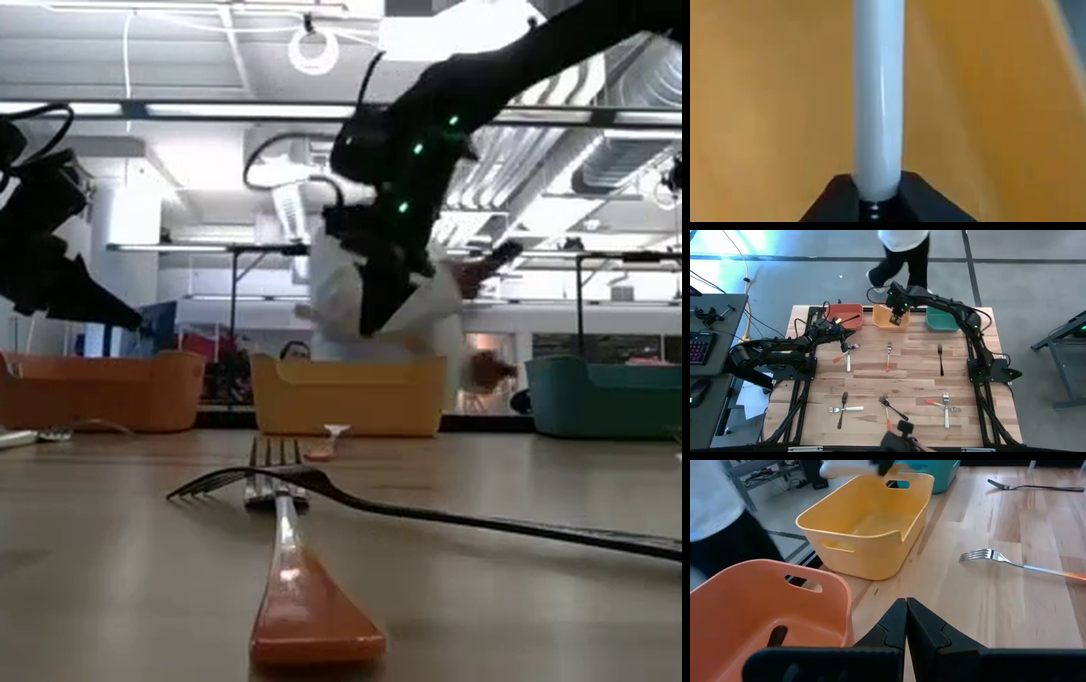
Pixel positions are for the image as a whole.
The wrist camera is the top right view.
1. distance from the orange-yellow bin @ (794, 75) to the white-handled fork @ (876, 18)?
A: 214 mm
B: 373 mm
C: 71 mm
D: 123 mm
D
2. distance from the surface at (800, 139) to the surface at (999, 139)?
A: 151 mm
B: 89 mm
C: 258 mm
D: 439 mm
B
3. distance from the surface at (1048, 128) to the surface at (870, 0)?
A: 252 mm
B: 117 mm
B
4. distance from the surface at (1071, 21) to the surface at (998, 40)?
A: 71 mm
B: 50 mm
A
